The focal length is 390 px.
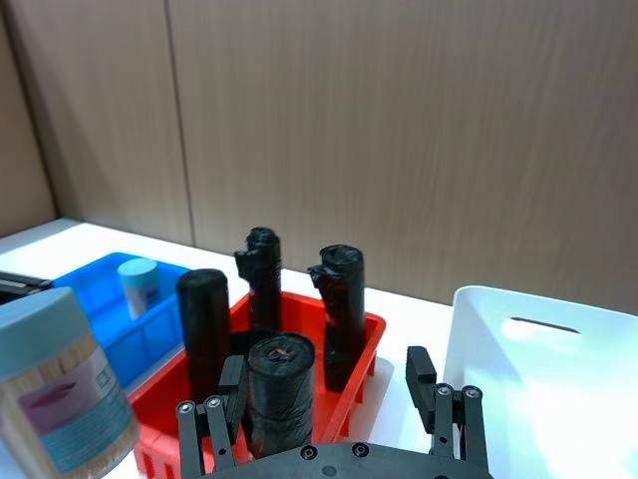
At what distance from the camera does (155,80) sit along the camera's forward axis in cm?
66.6

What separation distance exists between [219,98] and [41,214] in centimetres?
52.6

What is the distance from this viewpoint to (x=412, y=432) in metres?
0.397

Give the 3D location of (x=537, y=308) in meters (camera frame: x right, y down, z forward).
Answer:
(0.238, 0.074, 0.419)

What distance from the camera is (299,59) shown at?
22.26 inches

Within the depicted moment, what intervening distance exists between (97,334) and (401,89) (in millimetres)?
525

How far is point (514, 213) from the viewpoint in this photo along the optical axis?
0.525m

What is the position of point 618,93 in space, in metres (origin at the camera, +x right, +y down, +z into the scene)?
(0.337, -0.164, 0.435)

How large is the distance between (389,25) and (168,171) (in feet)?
1.503

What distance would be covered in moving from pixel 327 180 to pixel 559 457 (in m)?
0.443

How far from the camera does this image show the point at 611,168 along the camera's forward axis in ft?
1.520

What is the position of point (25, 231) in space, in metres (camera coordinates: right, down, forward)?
(-0.618, -0.019, 0.824)

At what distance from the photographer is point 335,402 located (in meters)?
0.419

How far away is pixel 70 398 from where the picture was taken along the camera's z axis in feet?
0.526

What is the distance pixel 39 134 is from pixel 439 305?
2.844 feet

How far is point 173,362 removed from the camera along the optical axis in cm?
37.7

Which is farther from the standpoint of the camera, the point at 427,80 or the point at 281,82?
the point at 281,82

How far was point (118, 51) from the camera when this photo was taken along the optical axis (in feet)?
2.201

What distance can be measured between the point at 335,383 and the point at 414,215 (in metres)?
0.276

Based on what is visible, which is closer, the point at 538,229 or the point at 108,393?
the point at 108,393

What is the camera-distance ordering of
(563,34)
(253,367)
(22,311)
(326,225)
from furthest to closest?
(326,225) > (563,34) > (253,367) > (22,311)

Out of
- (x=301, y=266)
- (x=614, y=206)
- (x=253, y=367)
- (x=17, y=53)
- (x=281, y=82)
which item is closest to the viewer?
(x=253, y=367)
